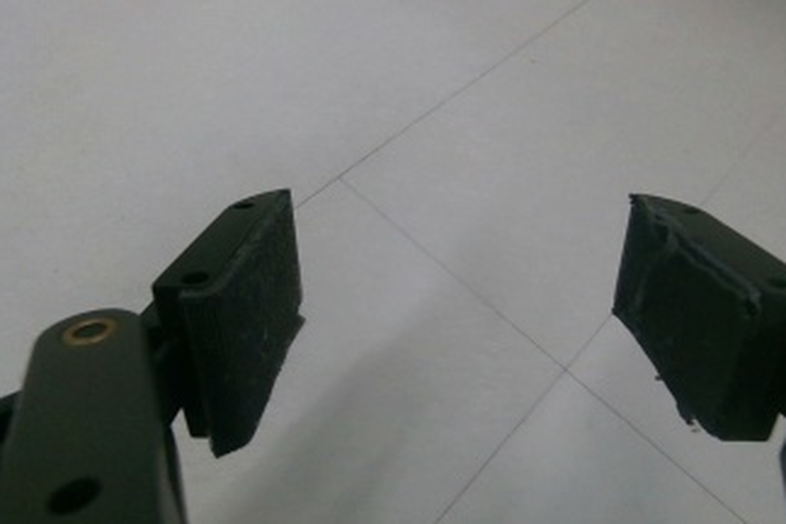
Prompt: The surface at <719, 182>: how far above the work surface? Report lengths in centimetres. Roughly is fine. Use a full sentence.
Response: Measured up from the work surface, the surface at <719, 182> is at 0 cm.

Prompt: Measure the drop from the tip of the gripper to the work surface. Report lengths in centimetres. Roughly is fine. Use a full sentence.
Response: The tool tip's height over the work surface is 5 cm.

